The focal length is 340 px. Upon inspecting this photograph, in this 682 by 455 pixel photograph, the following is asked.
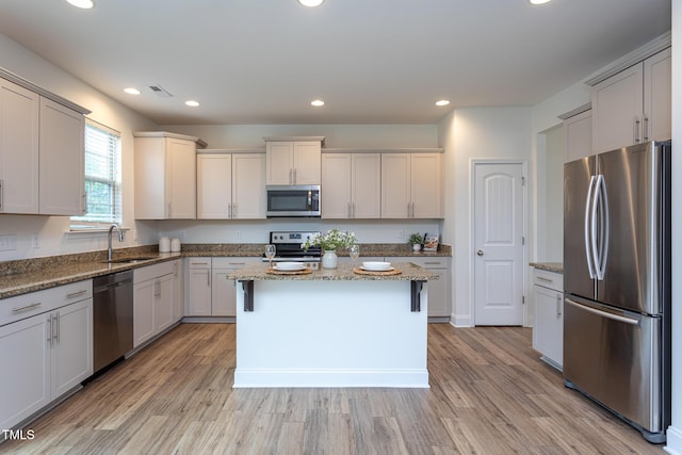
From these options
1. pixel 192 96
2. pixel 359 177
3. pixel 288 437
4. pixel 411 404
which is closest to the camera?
pixel 288 437

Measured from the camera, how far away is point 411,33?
8.28 ft

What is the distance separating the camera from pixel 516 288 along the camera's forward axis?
4.21 m

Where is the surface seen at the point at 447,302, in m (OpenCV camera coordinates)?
(1.36, 0.95, 4.41)

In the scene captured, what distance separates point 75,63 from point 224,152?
6.17ft

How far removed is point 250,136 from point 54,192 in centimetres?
267

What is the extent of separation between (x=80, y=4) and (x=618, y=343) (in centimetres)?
400

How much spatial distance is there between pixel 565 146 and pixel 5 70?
4.56 meters

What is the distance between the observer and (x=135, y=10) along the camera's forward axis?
2234mm

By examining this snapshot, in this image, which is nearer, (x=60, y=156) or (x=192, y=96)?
(x=60, y=156)

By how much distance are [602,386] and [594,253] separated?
0.88m

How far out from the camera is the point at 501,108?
420cm

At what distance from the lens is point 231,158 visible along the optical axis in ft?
15.3

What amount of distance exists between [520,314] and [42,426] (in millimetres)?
4559

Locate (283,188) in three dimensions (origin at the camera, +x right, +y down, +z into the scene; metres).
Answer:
(-0.75, -0.52, 4.55)

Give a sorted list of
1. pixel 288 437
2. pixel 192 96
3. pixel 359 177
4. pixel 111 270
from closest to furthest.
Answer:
pixel 288 437 → pixel 111 270 → pixel 192 96 → pixel 359 177

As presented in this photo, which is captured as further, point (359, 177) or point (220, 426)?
point (359, 177)

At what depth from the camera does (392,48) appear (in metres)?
2.73

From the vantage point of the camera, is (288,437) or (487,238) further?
(487,238)

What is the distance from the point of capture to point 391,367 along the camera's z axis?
270cm

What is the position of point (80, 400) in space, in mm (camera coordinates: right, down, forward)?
(-1867, 1237, 2467)

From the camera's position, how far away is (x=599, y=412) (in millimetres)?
2311

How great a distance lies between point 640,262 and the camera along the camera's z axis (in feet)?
6.57
